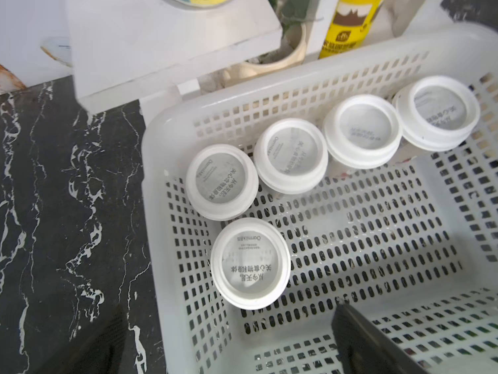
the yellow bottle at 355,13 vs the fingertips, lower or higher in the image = higher
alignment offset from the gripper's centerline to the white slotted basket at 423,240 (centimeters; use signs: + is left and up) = [-22.0, -7.3]
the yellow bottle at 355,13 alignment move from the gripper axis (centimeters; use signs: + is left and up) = [-13.9, 14.2]
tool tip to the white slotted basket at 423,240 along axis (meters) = 0.138
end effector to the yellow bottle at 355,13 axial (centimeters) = 24.0
